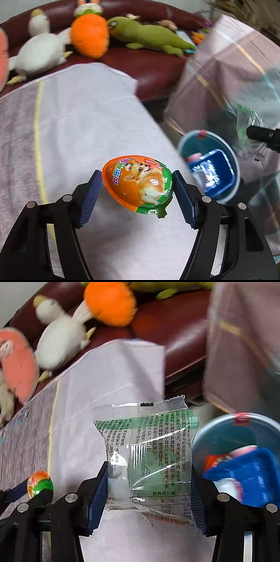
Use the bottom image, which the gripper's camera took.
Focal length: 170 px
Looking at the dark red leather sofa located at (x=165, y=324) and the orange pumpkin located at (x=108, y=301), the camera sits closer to the dark red leather sofa.
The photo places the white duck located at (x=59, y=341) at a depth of 60 centimetres.
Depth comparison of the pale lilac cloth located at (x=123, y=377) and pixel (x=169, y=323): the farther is pixel (x=169, y=323).
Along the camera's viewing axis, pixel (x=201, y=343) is 48 centimetres out.
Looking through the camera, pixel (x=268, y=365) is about 21 centimetres away.
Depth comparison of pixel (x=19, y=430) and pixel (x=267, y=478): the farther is pixel (x=19, y=430).
